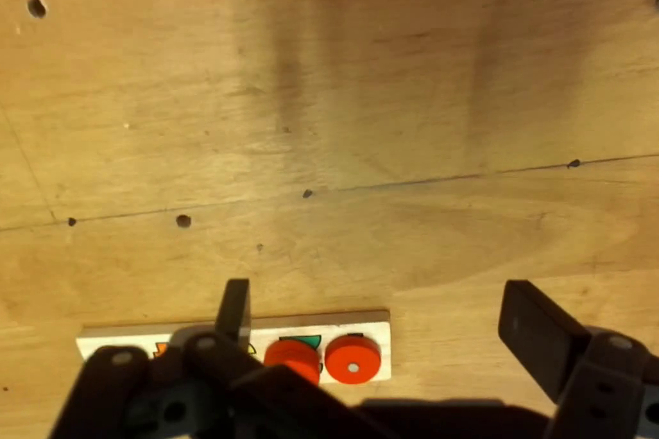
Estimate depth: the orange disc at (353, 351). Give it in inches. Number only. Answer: 12.0
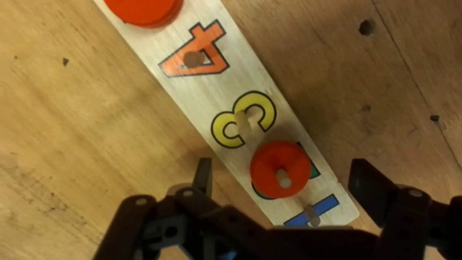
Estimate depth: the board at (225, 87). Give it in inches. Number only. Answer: 6.4
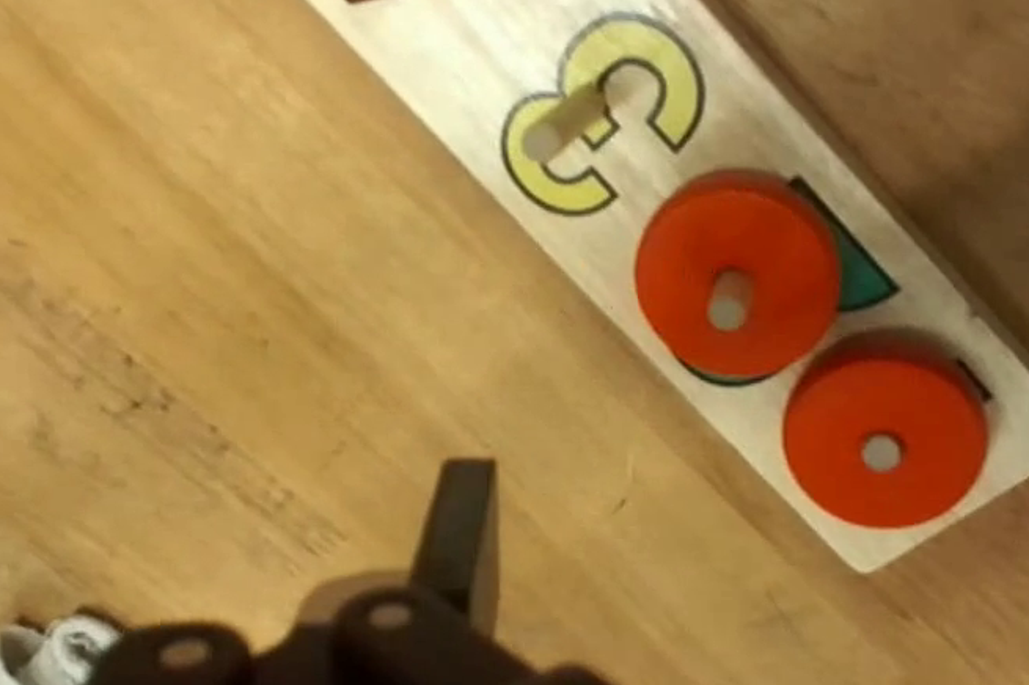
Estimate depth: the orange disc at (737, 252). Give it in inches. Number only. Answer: 7.9
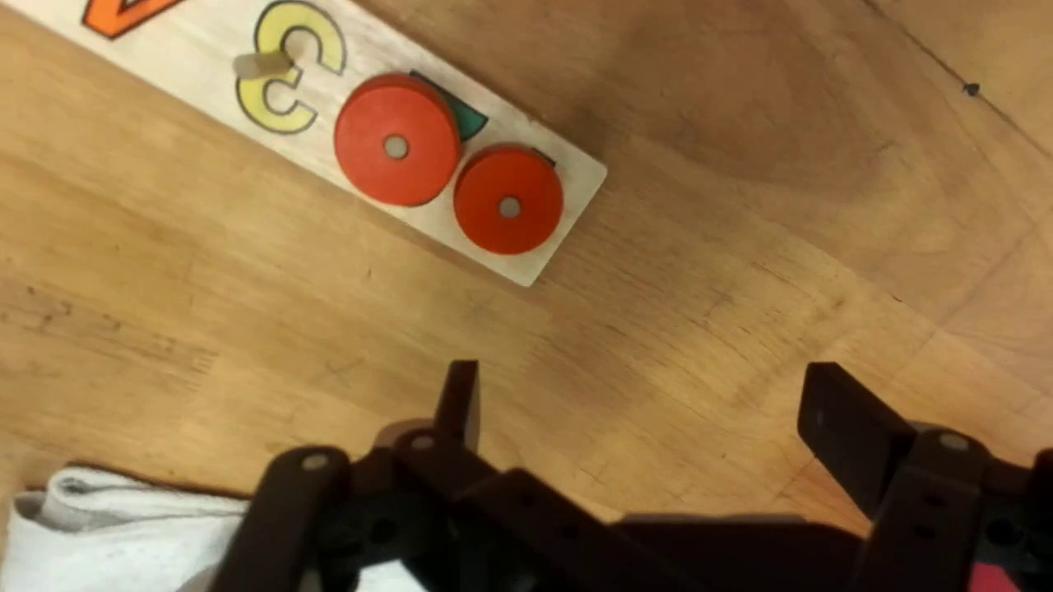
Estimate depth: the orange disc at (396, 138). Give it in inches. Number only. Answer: 7.1
